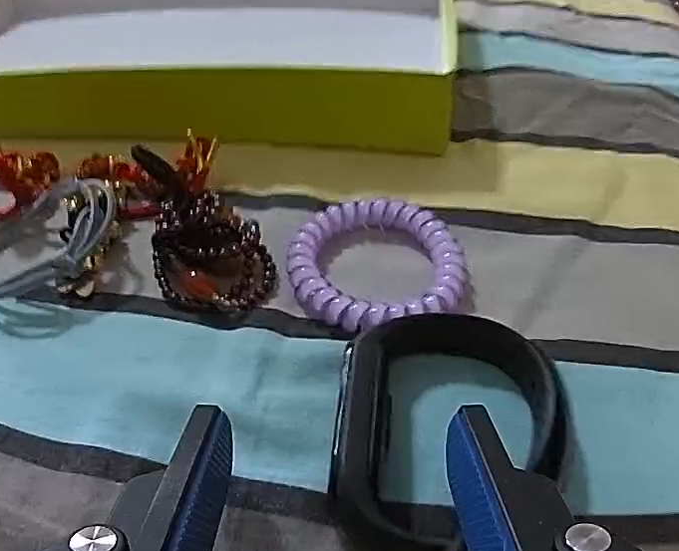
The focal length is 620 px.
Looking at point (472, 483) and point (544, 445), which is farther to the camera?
point (544, 445)

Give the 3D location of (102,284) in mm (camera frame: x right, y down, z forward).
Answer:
(-73, 3, 178)

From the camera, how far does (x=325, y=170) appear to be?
8.48 inches

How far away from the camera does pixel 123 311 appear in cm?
17.0

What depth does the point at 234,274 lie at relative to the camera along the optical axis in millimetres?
171

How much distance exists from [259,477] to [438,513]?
0.041m

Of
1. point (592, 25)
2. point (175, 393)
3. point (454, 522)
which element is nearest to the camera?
point (454, 522)

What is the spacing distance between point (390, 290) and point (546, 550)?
0.107 m

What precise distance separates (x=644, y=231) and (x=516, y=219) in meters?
0.046

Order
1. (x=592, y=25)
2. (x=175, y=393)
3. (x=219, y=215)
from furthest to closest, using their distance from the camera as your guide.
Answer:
1. (x=592, y=25)
2. (x=219, y=215)
3. (x=175, y=393)

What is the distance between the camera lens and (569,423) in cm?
14.4

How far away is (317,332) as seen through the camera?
0.539 feet

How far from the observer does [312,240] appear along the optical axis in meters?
0.182

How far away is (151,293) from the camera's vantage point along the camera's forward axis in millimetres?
176

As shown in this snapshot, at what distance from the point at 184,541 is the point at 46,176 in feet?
0.549

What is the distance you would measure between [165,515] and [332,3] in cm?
30.0

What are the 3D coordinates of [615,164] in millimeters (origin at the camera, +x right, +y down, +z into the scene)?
(107, -42, 218)

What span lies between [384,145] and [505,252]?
6.3cm

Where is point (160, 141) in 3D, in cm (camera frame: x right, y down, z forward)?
(-7.0, -5.2, 22.9)

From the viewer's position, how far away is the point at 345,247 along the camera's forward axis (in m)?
0.188

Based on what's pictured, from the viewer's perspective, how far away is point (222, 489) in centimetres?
10.9

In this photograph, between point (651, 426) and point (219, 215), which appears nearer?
point (651, 426)
